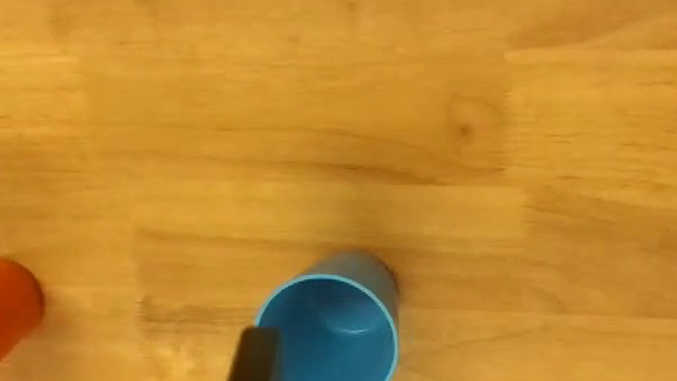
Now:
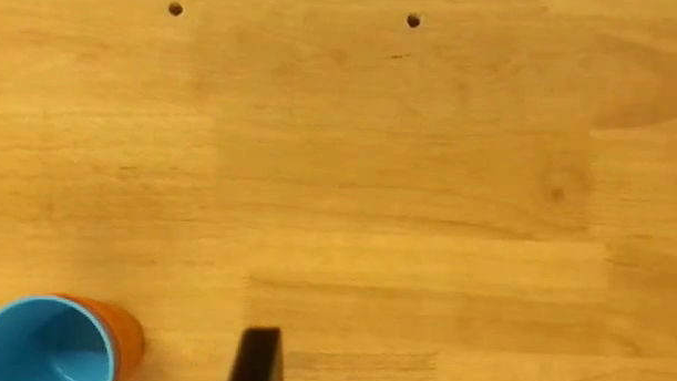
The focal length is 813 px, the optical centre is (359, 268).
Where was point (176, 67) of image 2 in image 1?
out of view
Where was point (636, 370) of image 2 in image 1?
[561, 329]
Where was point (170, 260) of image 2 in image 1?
[57, 214]
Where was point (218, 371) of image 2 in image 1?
[121, 325]
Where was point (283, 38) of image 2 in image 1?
out of view
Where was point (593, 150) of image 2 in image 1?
[509, 75]
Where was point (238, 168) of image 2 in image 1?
[111, 113]
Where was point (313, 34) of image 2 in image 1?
out of view
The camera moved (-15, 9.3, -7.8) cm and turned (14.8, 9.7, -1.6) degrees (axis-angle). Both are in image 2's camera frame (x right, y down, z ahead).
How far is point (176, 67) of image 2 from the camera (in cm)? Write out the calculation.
In image 1: out of view, so can't triangulate
Estimated depth ≈ 54.6 cm
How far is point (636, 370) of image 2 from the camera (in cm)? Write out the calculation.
In image 1: (561, 329)
Lens distortion: small
Corrected for the turn = (561, 329) rotated by (-14.8, -9.7, 1.6) degrees = (421, 549)
Shift in x = 421 − 636 = -215 px
Pixels from centre = 421 − 359 = 62 px
Depth = (focal length × move right − pixels from centre × move ahead) ÷ shift = (813 × (-15) − 62 × (-7.8)) ÷ (-215) = (-12195 − (-483.6)) ÷ (-215) = -11711.4 ÷ (-215) = 54.5 cm
